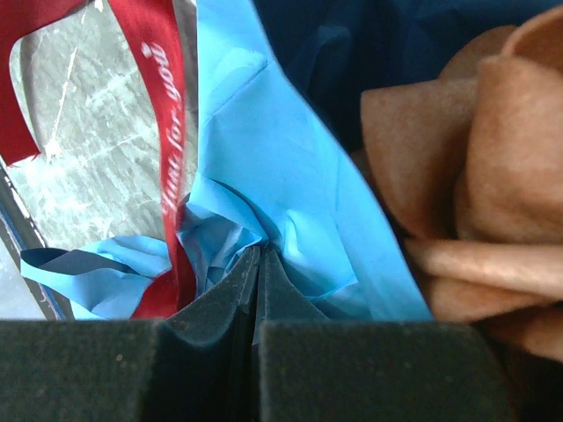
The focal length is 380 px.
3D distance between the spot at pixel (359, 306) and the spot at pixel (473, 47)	74 mm
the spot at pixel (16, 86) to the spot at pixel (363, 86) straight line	287 mm
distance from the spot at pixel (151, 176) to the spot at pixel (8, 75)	160 mm
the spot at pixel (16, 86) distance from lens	279 mm
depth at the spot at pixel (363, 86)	105 mm
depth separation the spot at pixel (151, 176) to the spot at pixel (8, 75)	62 mm
